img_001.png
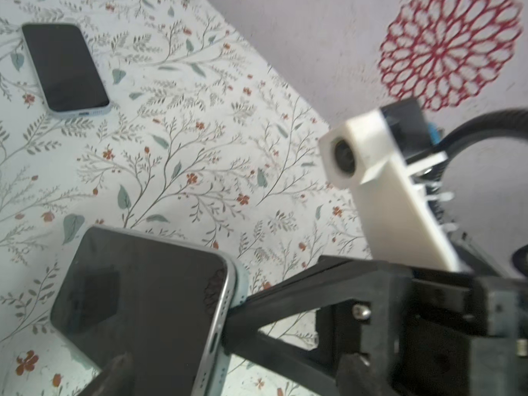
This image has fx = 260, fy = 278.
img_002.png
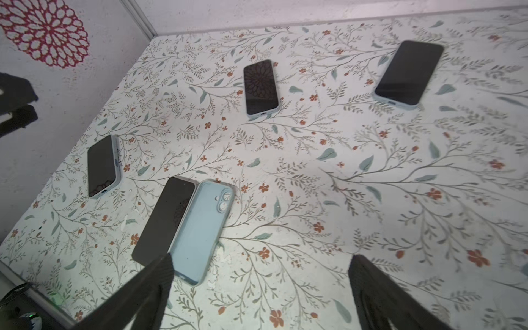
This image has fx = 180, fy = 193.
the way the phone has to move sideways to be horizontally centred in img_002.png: right.
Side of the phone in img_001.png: left.
